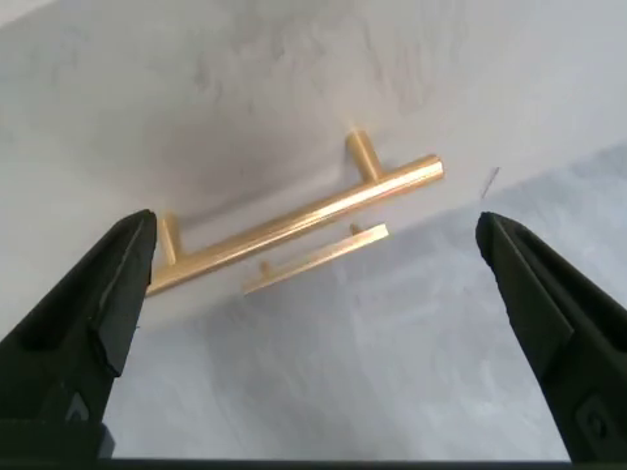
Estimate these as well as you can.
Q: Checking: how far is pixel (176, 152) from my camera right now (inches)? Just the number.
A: 9
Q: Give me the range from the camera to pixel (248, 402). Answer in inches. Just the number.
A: 25
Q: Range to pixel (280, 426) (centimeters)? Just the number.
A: 62
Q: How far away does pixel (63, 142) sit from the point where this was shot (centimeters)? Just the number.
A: 18
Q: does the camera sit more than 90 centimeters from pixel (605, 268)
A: No.
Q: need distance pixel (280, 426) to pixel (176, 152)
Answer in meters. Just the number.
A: 0.51
